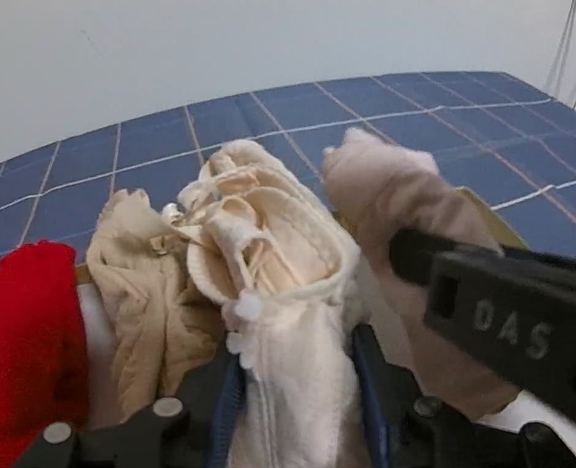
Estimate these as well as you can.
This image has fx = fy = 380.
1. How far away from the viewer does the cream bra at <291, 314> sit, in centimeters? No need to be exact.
11 centimeters or so.
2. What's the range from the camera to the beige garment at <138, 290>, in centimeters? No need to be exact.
Roughly 15 centimeters from the viewpoint.
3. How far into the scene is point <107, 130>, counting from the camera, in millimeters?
It's 434 millimeters away.
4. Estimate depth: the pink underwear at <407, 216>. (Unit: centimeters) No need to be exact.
The depth is 12 centimeters.
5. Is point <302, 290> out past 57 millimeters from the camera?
yes
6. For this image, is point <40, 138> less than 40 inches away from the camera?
yes
